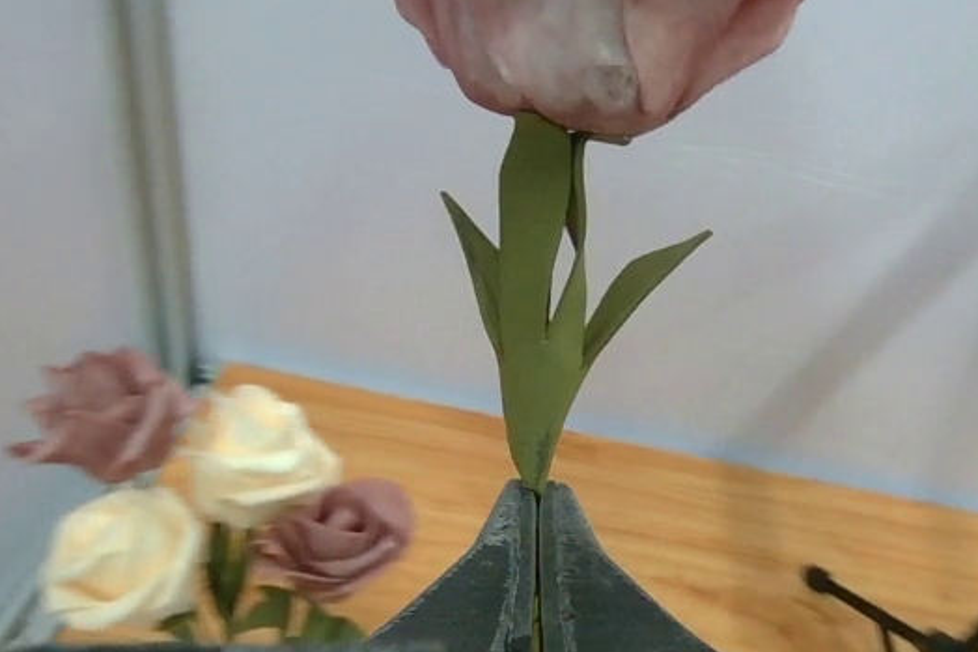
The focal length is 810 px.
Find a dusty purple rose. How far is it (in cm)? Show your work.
Location: (327, 546)
Endpoints: (286, 574), (409, 500)
Span in pixels = sqrt((409 - 286)**2 + (574 - 500)**2) = 144 px
Physical span ~ 4.5 cm
Distance from the camera = focal length * physical span / span in pixels = 810 * 4.5 / 144 = 25.3 cm
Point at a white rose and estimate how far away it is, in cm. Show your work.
Location: (118, 574)
Endpoints: (123, 488), (123, 623)
Span in pixels = 623 - 488 = 135 px
Physical span ~ 4.0 cm
Distance from the camera = focal length * physical span / span in pixels = 810 * 4.0 / 135 = 24.0 cm
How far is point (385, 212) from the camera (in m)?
0.54
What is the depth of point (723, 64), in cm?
9.9
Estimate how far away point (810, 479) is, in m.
0.65
